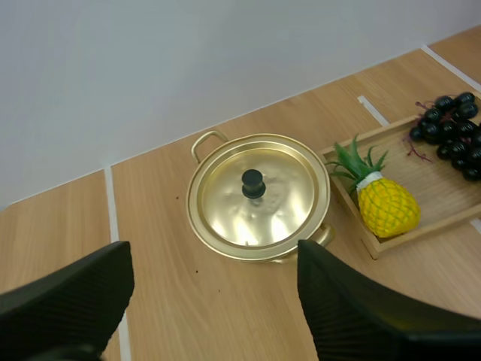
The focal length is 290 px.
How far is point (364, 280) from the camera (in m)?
0.080
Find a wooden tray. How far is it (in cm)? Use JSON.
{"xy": [448, 199], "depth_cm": 36.5}
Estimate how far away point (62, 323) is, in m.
0.077
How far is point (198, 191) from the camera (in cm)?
36.1
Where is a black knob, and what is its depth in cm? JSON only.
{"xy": [254, 187], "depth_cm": 32.2}
